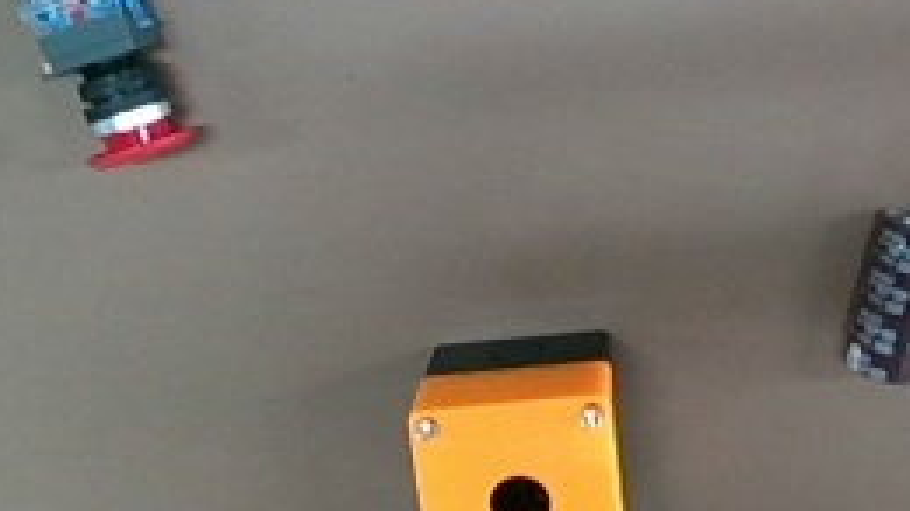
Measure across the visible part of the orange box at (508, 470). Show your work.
Real span ≈ 7.1 cm
Endpoints: (418, 478), (616, 461)
Span in the image = √((616 - 418)² + (478 - 461)²) = 199 px
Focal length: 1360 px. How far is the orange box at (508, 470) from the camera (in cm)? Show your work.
Depth = focal length × real span / span in the image = 1360 × 7.1 / 199 = 48.5 cm
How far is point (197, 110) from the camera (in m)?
0.512
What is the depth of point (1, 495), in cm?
54.7
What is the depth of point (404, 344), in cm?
53.7
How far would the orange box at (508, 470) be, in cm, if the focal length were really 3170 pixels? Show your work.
Depth = focal length × real span / span in the image = 3170 × 7.1 / 199 = 113.1 cm
